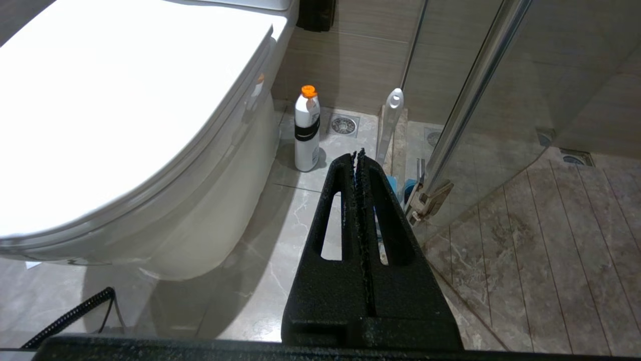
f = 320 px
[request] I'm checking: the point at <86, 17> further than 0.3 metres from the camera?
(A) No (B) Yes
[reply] B
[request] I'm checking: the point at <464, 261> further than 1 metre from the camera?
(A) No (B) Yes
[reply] A
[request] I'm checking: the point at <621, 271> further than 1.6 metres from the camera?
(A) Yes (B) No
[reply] B
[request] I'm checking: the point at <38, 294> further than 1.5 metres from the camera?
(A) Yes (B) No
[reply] B
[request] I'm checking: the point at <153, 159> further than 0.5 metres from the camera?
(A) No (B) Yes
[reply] A
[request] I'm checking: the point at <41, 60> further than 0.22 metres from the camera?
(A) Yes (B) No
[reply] A
